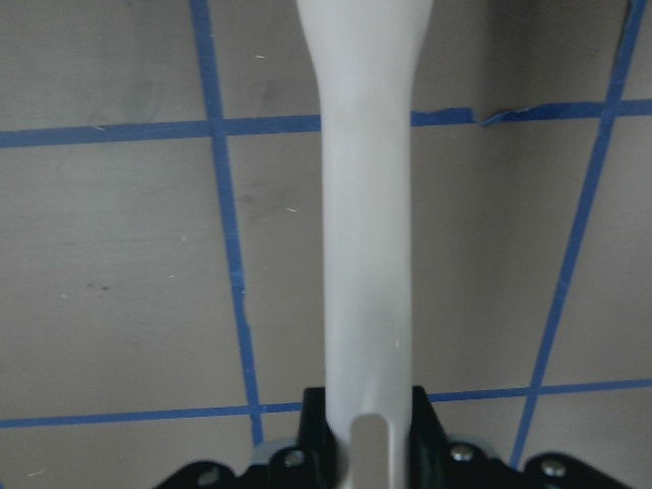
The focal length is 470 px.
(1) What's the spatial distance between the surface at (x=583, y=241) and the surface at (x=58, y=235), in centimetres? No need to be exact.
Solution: About 36cm.
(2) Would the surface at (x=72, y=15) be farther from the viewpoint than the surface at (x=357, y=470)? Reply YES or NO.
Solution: YES.
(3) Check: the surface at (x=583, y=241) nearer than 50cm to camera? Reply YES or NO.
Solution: YES.
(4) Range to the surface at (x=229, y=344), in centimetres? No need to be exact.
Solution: About 36cm.
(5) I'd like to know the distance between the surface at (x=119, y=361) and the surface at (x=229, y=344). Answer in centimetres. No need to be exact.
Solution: About 9cm.
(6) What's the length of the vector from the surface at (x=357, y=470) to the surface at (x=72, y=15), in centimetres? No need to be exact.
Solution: About 26cm.
